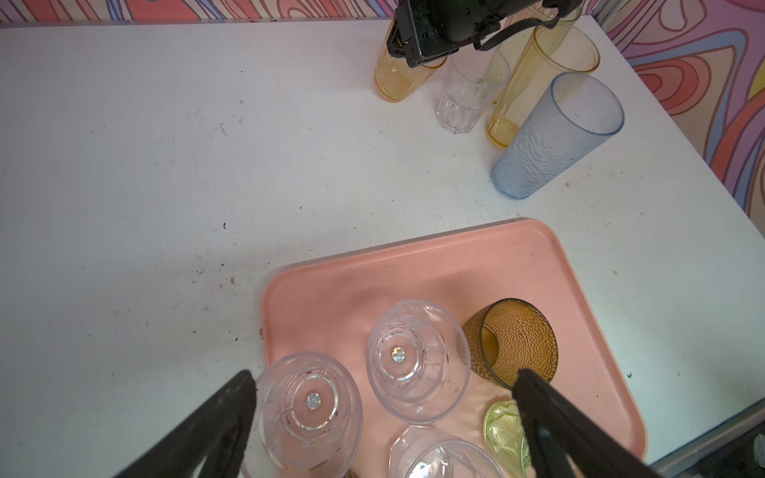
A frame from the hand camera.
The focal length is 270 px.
The horizontal offset in the image from the tool tip to the pink tray at <325, 301> is 6.4 cm to the left.
